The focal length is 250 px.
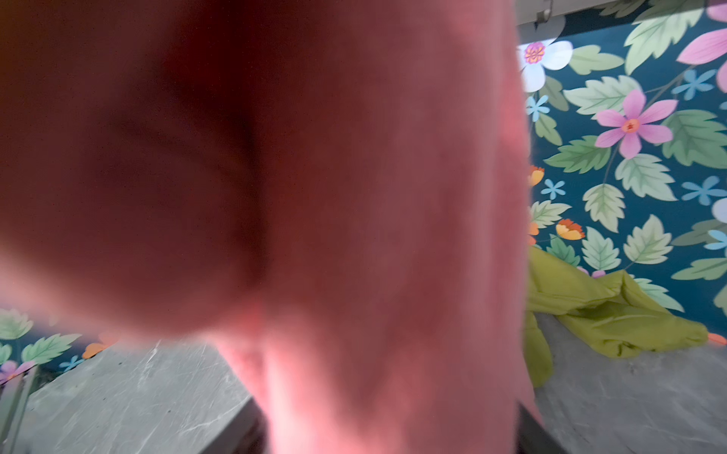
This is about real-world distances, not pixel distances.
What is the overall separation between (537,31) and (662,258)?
340 millimetres

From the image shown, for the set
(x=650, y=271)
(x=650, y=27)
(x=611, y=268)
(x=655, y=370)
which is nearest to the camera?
(x=650, y=27)

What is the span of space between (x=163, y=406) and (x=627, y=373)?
64.8 cm

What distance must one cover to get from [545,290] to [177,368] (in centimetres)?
62.1

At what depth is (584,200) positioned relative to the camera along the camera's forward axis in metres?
0.386

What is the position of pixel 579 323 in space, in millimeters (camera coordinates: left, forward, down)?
(-271, 346, 133)

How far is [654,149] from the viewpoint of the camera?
12.31 inches

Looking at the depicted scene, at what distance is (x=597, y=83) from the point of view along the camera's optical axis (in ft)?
1.063

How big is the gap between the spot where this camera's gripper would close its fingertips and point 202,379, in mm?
474

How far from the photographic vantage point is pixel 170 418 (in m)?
0.371

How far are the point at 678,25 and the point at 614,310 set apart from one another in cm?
32.1

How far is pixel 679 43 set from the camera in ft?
0.875

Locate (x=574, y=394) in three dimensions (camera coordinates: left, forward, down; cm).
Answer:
(-23.4, 30.5, 19.8)

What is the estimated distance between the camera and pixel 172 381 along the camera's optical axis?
1.375 ft

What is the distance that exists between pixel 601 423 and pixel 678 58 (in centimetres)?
38.3

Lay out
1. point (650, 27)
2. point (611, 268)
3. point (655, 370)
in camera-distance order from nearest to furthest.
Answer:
point (650, 27), point (655, 370), point (611, 268)

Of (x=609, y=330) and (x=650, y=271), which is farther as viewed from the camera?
(x=650, y=271)

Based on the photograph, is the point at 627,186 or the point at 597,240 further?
the point at 597,240

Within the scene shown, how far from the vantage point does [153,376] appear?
0.435 m

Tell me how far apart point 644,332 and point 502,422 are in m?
0.402

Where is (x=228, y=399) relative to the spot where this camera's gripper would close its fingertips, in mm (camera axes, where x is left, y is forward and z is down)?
(226, 284, 201)

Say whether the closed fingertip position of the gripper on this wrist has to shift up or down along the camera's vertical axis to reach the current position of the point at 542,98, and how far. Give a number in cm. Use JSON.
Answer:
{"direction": "up", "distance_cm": 21.7}

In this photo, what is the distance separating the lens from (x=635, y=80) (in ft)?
0.983

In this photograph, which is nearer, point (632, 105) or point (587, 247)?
point (632, 105)

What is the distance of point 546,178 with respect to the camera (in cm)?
41.1

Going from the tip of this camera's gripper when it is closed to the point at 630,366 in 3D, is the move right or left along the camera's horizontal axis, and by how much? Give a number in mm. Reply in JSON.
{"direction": "right", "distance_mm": 316}

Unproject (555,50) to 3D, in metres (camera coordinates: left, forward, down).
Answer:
(-0.234, 0.338, -0.212)
